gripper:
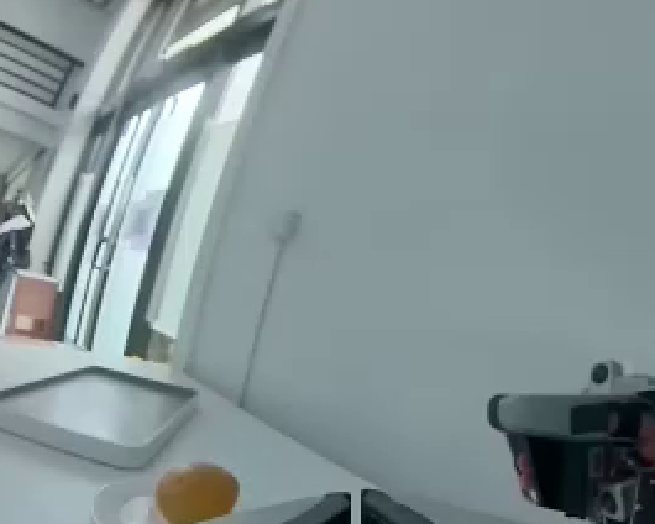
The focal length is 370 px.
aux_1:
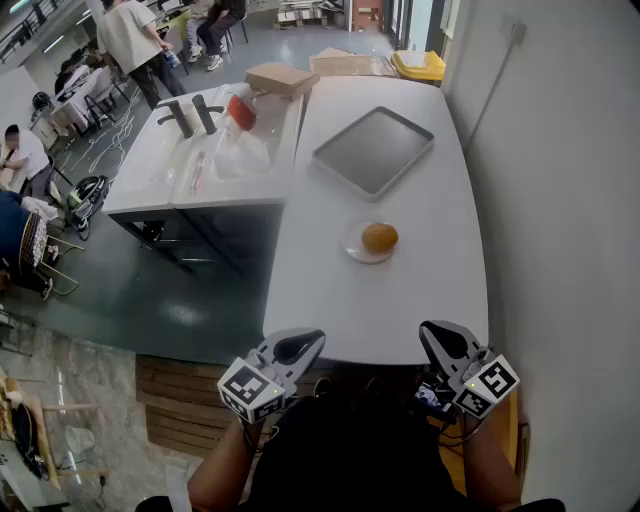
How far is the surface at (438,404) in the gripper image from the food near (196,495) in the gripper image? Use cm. about 48.6 centimeters
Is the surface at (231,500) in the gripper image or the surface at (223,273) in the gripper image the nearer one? the surface at (231,500) in the gripper image
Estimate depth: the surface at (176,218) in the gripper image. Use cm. about 213.9 centimeters
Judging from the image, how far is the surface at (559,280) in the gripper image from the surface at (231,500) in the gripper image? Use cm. about 61.9 centimeters
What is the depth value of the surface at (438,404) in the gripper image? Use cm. about 66.5 centimeters
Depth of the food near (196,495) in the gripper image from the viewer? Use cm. about 33.4 centimeters
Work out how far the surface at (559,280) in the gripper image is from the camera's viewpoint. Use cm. about 59.6 centimeters
